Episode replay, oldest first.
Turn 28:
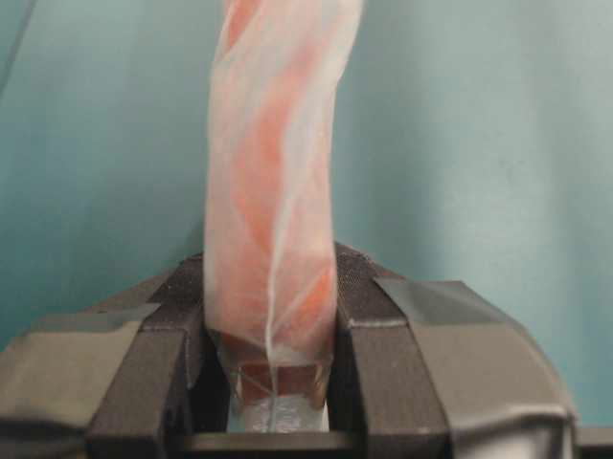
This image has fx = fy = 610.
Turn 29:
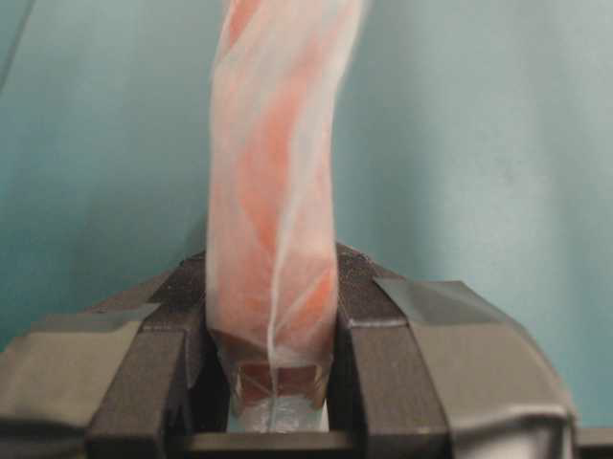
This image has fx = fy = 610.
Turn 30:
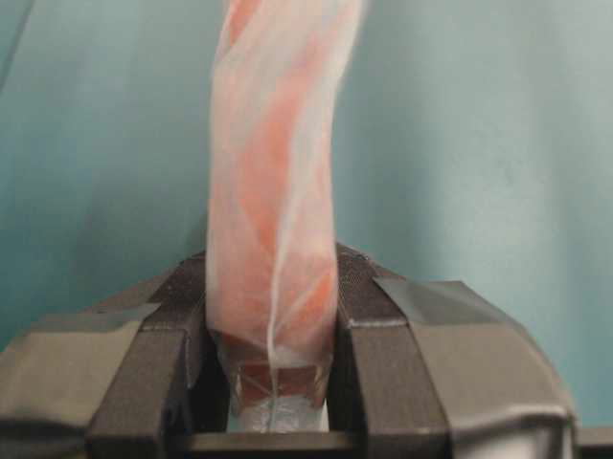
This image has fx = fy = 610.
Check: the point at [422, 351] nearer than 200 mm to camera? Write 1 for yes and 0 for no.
1
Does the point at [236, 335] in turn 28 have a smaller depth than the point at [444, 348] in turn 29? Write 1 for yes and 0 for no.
0
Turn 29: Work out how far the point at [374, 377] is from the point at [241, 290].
37 mm.
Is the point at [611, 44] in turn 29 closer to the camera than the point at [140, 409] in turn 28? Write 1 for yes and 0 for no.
0
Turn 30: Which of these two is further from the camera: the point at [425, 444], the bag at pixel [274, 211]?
The bag at pixel [274, 211].
